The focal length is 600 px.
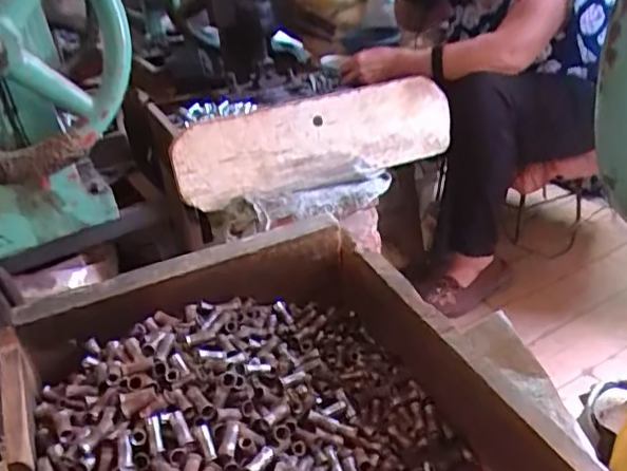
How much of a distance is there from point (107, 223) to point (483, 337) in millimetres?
629

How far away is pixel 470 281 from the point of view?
1.278 metres

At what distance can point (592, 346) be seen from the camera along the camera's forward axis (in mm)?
1143

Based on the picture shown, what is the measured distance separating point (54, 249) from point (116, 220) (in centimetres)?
10.5

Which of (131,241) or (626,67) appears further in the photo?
(131,241)

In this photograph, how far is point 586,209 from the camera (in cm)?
158.8

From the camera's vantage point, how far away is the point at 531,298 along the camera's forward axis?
1.325m

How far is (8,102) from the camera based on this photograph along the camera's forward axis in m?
0.823

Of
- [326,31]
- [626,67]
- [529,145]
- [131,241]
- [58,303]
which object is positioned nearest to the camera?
[626,67]

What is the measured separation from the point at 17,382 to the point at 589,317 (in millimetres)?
1101

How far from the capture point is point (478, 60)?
1143 mm

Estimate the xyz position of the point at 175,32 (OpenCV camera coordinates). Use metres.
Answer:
(-0.378, -0.557, 1.653)

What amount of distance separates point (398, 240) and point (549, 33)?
55.5cm

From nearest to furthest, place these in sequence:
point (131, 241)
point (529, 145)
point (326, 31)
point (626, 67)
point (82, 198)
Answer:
point (626, 67)
point (82, 198)
point (131, 241)
point (529, 145)
point (326, 31)

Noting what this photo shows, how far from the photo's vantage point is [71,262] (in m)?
1.050

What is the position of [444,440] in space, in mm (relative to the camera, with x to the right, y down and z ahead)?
(105, 165, 483)

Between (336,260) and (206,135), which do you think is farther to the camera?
(206,135)

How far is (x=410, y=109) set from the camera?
1.054 meters

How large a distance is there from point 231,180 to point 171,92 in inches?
26.08

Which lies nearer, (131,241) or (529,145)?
(131,241)

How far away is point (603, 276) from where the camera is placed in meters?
1.352

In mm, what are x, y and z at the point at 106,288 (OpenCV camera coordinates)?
(-177, 45, 514)

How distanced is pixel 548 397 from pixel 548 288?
34.70 inches
